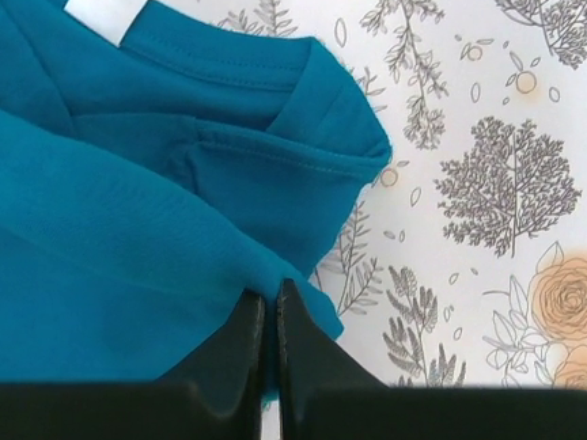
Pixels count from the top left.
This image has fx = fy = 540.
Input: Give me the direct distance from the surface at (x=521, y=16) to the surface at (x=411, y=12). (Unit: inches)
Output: 2 inches
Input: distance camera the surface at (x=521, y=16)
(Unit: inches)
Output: 9 inches
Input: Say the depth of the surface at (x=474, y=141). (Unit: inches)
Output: 9 inches
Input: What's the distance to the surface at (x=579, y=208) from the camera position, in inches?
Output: 9 inches
